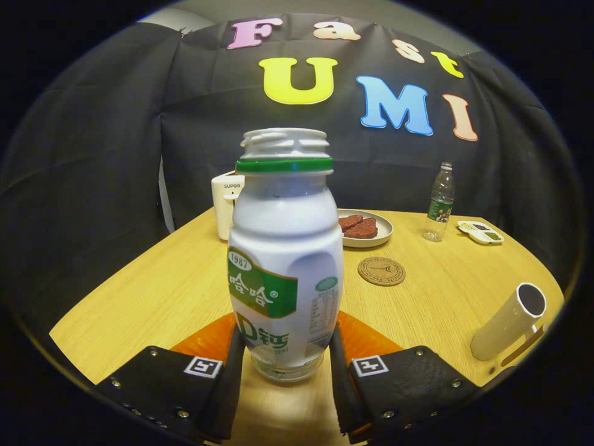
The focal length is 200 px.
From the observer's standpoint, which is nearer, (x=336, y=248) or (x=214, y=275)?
(x=336, y=248)

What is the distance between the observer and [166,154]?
670 mm

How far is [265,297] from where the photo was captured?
0.248ft

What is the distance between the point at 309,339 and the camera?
0.089 meters

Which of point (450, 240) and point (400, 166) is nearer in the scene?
point (450, 240)

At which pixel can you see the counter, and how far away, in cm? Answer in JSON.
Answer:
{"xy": [445, 297], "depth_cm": 23.5}

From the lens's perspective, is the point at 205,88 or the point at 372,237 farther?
the point at 205,88

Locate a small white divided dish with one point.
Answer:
[481,232]

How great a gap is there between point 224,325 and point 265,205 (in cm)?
9.5

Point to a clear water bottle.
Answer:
(439, 201)

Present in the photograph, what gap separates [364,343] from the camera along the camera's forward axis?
0.087 m

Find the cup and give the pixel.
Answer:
(509,321)

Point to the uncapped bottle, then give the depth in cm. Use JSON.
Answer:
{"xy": [284, 254], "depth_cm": 7.0}

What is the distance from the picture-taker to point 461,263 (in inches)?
12.78

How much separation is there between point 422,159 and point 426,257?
0.536 metres

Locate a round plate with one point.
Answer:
(377, 238)

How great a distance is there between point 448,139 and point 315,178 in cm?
94.0

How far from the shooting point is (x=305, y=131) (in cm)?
6.8

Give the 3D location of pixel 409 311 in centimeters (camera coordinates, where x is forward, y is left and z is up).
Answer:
(22.6, -15.9, -13.9)

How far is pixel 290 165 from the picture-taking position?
0.219ft

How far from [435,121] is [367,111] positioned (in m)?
0.326

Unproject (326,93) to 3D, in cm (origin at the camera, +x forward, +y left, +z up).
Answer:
(59.2, -11.1, 54.7)

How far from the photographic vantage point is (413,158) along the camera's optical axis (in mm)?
667
